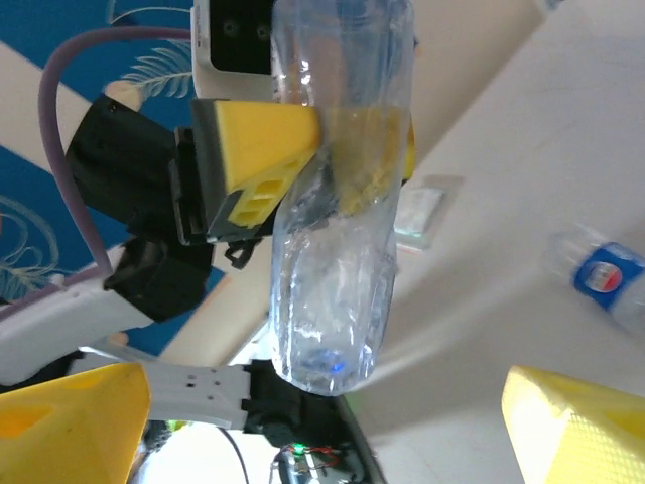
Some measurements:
In this image, is the surface at (541, 61) over 500mm away from the camera?

yes

The surface at (294, 24) is how far from the camera, in millimetres?

about 133mm

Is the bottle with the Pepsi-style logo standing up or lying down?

It is lying on its side.

farther from camera: the surface at (219, 97) than the blue-labelled bottle at (605, 277)?

no

Using depth, how far is the surface at (360, 305) from the surface at (294, 24), in millimetres?

about 103mm

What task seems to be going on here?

Robot arms seem to be picking up and handling plastic bottles.

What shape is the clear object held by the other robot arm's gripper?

It is long and roughly cylindrical.

